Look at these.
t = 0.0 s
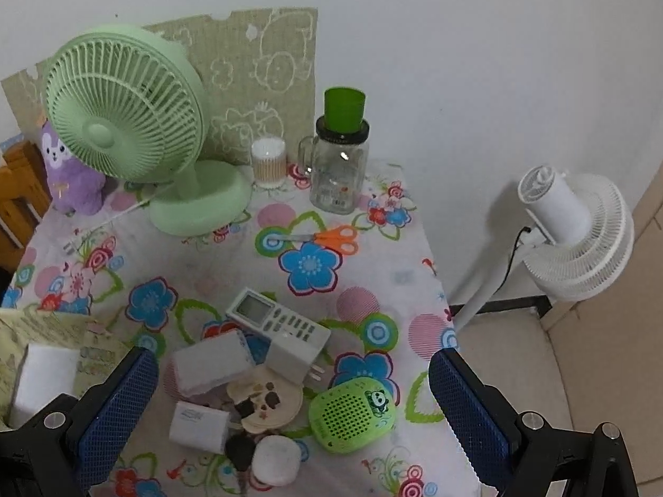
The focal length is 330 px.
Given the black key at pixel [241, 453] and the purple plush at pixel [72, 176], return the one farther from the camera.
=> the purple plush
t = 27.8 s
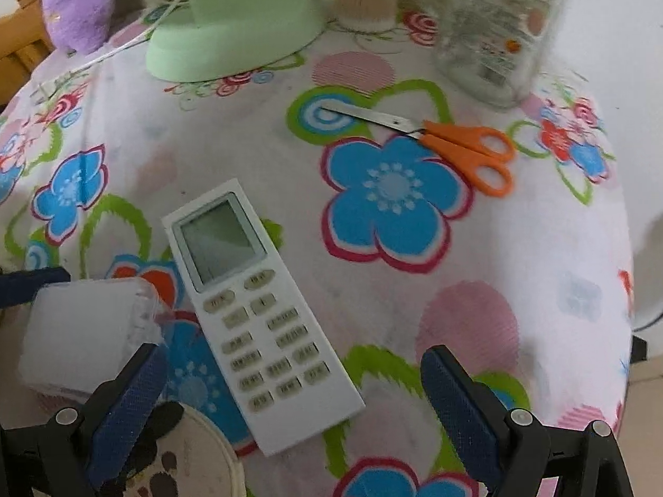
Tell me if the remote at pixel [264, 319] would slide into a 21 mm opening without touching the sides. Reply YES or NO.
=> NO
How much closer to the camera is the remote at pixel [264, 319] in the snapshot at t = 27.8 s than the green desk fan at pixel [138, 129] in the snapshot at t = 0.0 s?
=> 153 mm
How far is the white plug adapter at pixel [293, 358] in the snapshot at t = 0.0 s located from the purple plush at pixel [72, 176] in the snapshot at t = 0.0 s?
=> 472 mm
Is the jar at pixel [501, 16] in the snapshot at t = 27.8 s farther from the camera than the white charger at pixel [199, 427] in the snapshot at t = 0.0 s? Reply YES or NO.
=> NO
